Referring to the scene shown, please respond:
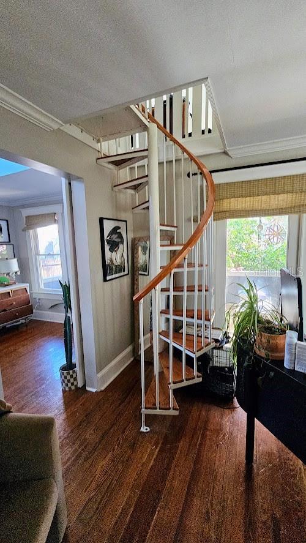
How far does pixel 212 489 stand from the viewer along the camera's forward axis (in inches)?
55.4

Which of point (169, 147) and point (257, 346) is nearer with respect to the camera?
point (257, 346)

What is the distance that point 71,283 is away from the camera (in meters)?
2.37

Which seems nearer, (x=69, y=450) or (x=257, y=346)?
(x=257, y=346)

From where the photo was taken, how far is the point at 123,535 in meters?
1.19

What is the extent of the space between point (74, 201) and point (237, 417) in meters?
2.46

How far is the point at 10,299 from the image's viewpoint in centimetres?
404

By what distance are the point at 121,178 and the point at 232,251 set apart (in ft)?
5.22

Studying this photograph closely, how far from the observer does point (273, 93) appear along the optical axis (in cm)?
153

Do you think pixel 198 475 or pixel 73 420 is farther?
pixel 73 420

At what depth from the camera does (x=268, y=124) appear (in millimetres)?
1937

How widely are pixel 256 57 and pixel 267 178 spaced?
1287mm

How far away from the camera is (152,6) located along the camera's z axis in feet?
2.91

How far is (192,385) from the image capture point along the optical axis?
2.27 metres

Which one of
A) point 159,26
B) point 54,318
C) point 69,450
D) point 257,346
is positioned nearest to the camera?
point 159,26

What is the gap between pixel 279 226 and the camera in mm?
2422

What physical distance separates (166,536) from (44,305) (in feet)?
14.2

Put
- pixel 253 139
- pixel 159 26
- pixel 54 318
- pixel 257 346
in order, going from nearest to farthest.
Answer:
pixel 159 26
pixel 257 346
pixel 253 139
pixel 54 318

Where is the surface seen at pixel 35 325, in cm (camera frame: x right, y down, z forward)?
(-230, 106, 451)

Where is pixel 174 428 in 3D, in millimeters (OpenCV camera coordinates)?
(173, 1291, 1900)

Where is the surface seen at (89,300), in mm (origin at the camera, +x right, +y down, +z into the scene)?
(-634, 288, 2318)

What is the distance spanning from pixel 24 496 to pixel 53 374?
1916 mm

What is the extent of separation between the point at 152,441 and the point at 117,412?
1.49ft
